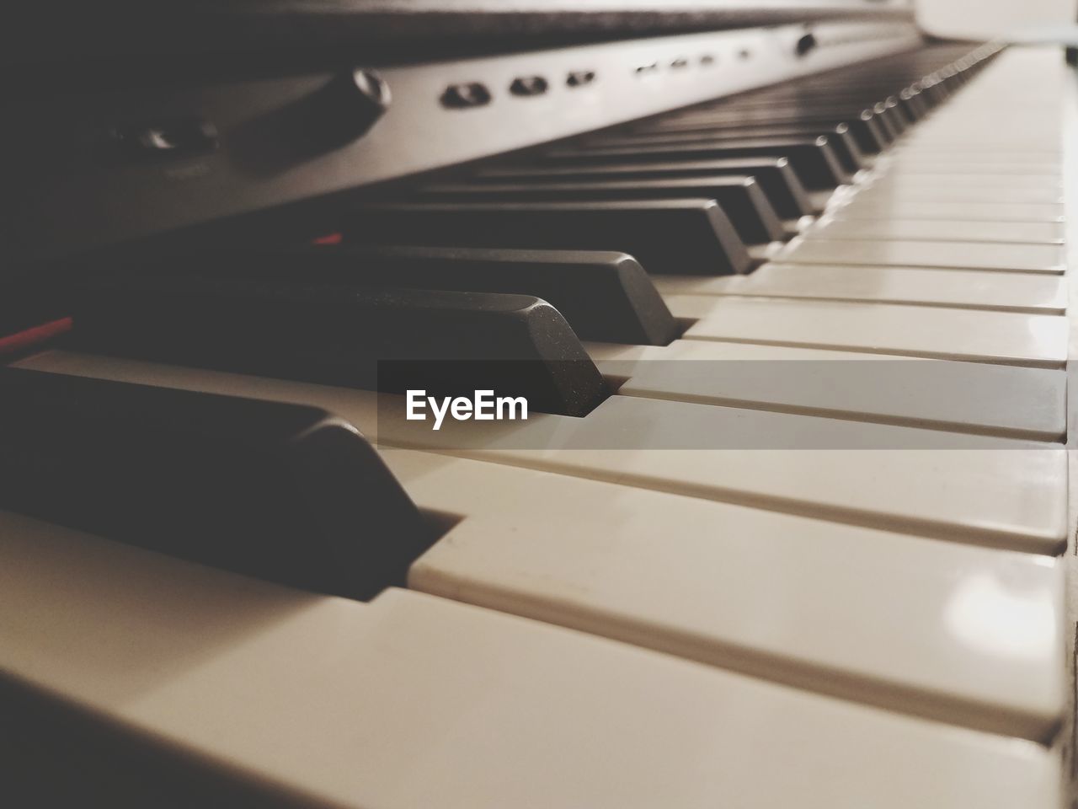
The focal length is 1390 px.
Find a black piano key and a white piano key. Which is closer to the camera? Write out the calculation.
Black piano key: pixel (345, 335), depth ≈ 20.7 cm
White piano key: pixel (727, 473), depth ≈ 17.2 cm
Compare the depths: 17.2 < 20.7
Closer: white piano key
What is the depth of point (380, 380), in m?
0.205
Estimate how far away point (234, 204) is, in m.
0.244
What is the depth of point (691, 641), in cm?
14.6
